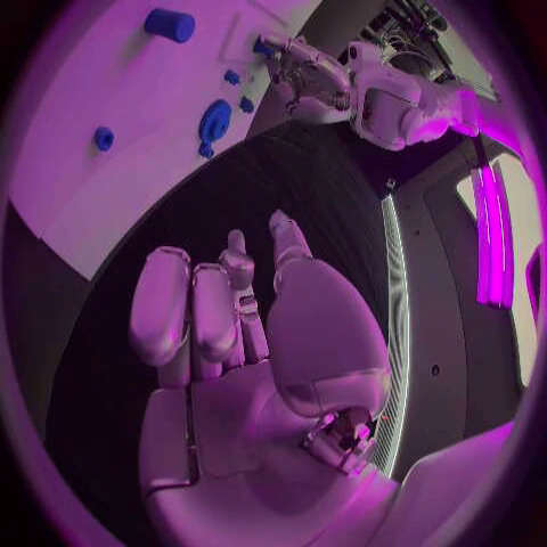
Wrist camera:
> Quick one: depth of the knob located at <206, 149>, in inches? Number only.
8
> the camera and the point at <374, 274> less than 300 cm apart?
yes
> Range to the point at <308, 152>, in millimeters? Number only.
1195
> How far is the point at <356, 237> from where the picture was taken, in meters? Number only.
1.24
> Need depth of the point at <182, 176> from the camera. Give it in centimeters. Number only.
22
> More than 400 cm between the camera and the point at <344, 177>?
no
